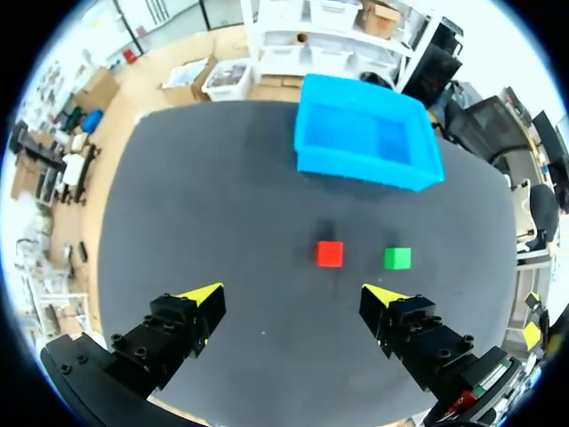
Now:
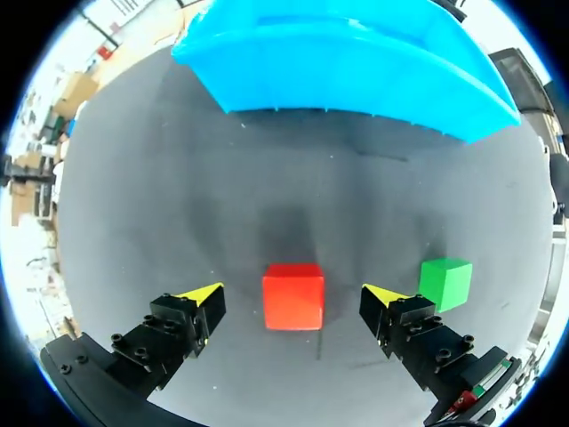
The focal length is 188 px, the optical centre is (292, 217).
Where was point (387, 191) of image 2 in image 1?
[368, 216]
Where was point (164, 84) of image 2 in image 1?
[251, 136]
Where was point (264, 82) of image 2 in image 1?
[323, 164]
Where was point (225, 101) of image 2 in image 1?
[300, 166]
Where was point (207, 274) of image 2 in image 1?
[283, 248]
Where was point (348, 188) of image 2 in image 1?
[351, 213]
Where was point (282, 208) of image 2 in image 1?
[323, 219]
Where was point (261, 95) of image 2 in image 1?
[318, 168]
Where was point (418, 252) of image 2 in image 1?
[382, 246]
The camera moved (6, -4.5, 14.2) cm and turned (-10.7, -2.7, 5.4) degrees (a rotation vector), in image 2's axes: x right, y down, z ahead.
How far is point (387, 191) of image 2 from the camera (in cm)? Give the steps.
Same point in image 1: (368, 216)
Lens distortion: too large to triangulate
Depth by eye ≈ 11.2 cm
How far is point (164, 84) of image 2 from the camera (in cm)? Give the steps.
Same point in image 1: (251, 136)
Lens distortion: too large to triangulate
Depth by eye ≈ 12.1 cm
